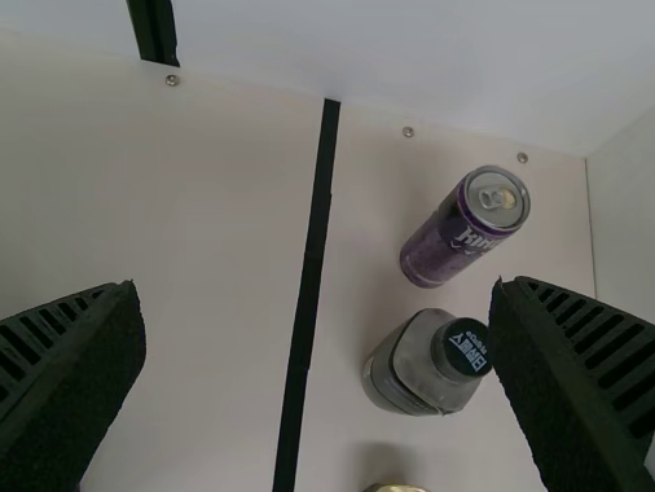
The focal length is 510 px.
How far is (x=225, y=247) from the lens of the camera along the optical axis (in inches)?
18.96

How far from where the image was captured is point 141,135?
1.666 ft

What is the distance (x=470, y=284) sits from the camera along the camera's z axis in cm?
51.5

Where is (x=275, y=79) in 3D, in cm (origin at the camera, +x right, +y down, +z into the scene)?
(-5.5, -17.5, 54.4)

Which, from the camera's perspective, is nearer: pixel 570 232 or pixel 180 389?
pixel 180 389

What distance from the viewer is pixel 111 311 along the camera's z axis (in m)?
0.101

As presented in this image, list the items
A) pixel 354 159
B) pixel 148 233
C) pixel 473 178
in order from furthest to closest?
pixel 354 159 → pixel 148 233 → pixel 473 178

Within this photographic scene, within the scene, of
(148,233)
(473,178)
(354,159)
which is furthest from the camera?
(354,159)

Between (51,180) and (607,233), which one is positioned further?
(607,233)

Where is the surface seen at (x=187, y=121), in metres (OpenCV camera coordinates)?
(-0.141, -0.125, 0.522)

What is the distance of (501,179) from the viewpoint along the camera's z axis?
383mm

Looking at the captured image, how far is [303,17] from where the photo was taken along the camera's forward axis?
46.5 cm

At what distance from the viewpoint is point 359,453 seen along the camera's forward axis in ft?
1.433

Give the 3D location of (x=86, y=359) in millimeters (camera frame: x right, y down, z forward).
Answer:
(-42, 20, 90)

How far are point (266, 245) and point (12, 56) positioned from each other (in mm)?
311

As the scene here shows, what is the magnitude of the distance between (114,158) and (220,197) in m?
0.106

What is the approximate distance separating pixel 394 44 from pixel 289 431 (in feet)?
1.200

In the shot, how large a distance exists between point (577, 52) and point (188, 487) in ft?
1.671

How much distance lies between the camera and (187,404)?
1.400 ft

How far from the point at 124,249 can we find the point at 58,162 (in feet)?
0.348

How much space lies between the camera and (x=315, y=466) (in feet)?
1.400

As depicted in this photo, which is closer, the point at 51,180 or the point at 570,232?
the point at 51,180

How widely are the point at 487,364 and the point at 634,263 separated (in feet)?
0.928
